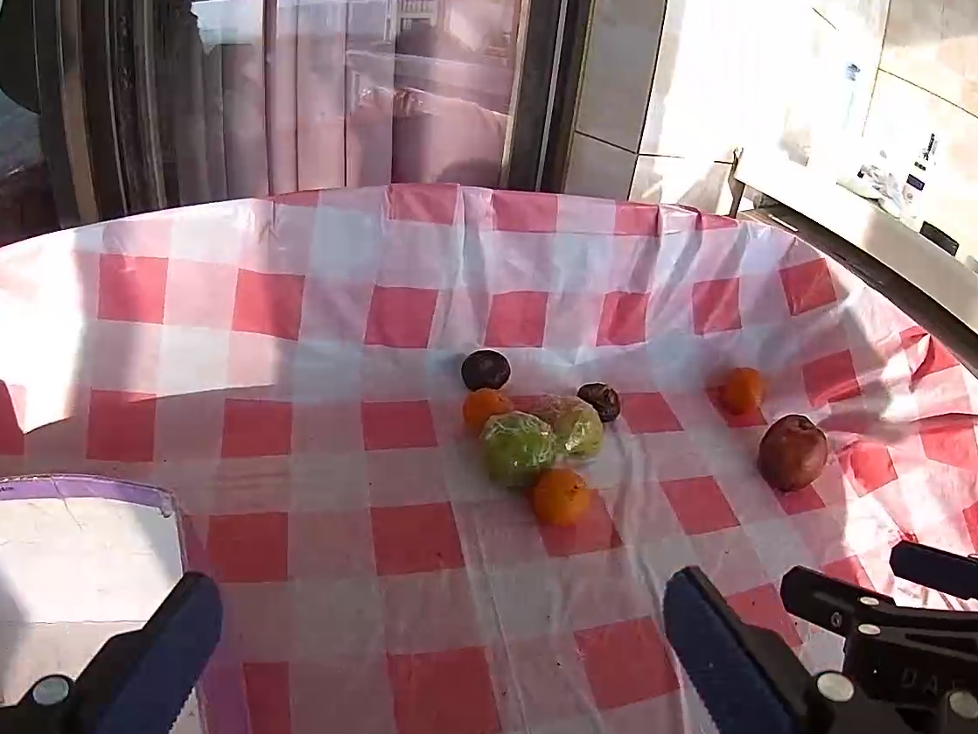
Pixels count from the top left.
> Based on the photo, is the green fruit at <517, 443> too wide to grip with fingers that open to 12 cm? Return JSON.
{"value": false}
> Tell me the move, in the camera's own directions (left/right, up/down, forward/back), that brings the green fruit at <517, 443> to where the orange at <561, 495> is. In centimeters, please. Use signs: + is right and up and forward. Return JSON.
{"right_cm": 2.7, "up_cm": -3.4, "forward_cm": -2.0}
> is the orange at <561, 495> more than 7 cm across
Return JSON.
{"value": false}
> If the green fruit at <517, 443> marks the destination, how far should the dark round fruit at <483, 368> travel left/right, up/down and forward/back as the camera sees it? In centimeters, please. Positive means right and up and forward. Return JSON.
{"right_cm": 1.7, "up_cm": -6.1, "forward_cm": -8.8}
